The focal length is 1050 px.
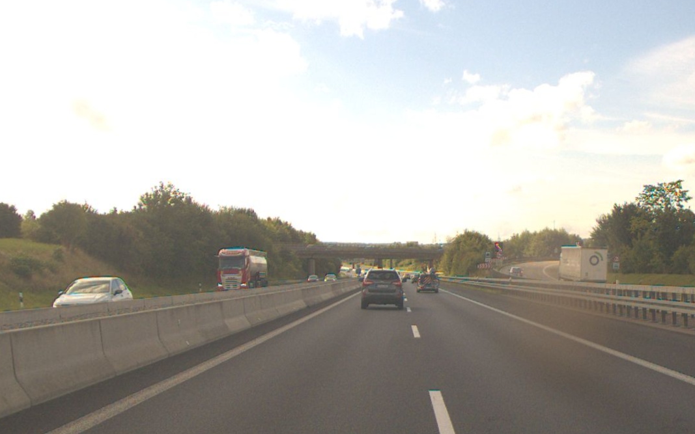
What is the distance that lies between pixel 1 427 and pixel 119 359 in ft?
17.6

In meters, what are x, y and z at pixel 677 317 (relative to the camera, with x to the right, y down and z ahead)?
(10.48, 3.05, 32.59)

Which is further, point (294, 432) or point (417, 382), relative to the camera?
point (417, 382)

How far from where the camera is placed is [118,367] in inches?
605

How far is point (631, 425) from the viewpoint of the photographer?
1040 centimetres

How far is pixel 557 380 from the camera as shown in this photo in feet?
48.9

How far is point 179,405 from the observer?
12.2 metres

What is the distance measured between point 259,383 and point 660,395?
5.37 metres

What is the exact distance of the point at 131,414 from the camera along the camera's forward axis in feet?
37.5

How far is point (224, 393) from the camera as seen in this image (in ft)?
44.0

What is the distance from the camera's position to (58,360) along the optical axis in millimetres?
13376

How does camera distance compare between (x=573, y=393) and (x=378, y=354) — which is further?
(x=378, y=354)

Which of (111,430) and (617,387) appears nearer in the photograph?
(111,430)

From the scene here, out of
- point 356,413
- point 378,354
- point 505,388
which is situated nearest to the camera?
point 356,413

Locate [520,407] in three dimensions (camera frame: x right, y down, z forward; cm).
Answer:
(198, 208, 1187)

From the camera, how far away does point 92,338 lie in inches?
582

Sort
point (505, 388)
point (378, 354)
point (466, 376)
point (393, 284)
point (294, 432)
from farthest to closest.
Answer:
point (393, 284)
point (378, 354)
point (466, 376)
point (505, 388)
point (294, 432)

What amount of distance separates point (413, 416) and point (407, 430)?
1.05 metres

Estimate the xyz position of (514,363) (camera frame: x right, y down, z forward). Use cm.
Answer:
(289, 241, 1792)

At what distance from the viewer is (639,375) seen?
15.6 metres

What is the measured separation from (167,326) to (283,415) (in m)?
8.49

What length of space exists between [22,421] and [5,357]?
1.10 meters

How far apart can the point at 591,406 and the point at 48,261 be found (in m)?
70.4
